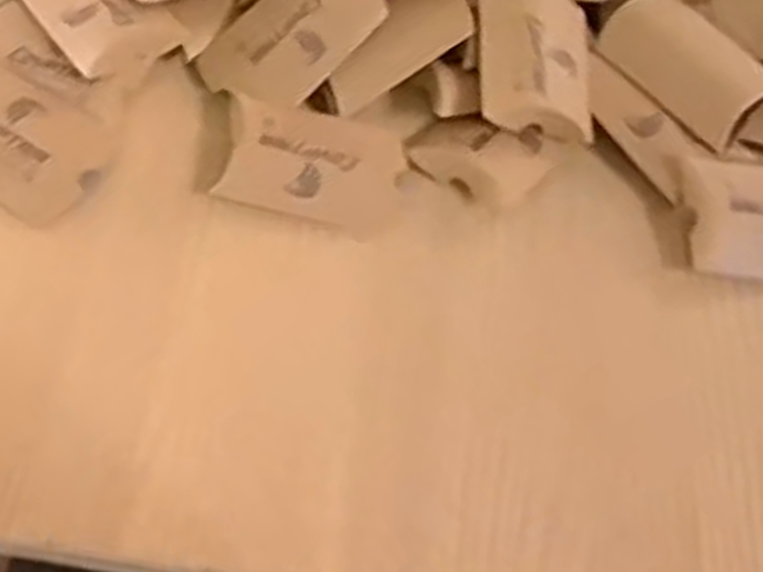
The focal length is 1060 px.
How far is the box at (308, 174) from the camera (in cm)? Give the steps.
Edge pixels: (229, 128), (405, 172)
True span ≈ 8.6 cm
Span in the image = √((405 - 229)² + (172 - 128)²) = 181 px
Distance from the camera = focal length · true span / span in the image = 1060 · 8.6 / 181 = 50.4 cm
